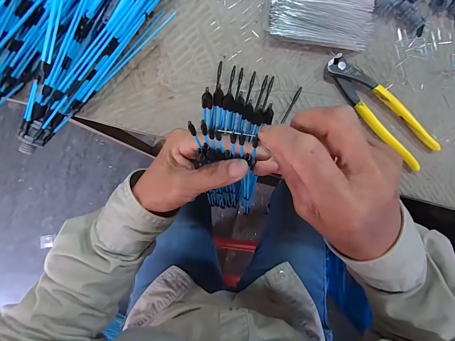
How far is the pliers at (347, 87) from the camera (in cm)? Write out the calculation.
Edge pixels: (337, 54), (434, 151)
True span across the line of sight ≈ 16.8 cm
Apparent span = √((434 - 337)² + (151 - 54)²) = 137 px
Focal length ≈ 270 px
Distance = focal length · true span / apparent span = 270 · 16.8 / 137 = 33.1 cm
